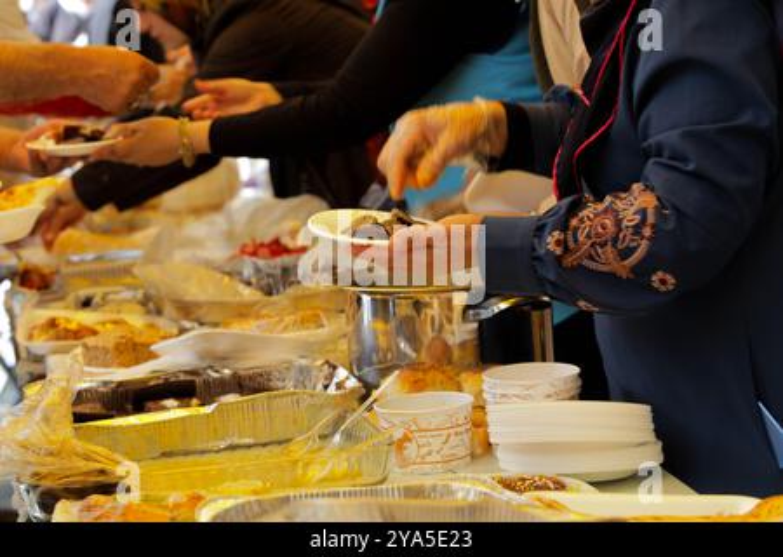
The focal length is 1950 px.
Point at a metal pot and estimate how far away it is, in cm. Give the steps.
Pixel: (428, 329)
Opposite edges: (348, 333), (550, 321)
Apparent span = √((550 - 348)² + (333 - 321)²) = 202 px
Real span ≈ 26.7 cm
Depth = focal length · real span / apparent span = 1950 · 26.7 / 202 = 257.7 cm
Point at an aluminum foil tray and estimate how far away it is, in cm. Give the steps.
Pixel: (383, 507)
Opposite edges: (199, 510), (568, 514)
Apparent span = √((568 - 199)² + (514 - 510)²) = 369 px
Real span ≈ 31.2 cm
Depth = focal length · real span / apparent span = 1950 · 31.2 / 369 = 164.9 cm
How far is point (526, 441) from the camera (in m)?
2.165
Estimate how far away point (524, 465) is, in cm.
218.9
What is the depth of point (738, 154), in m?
2.000
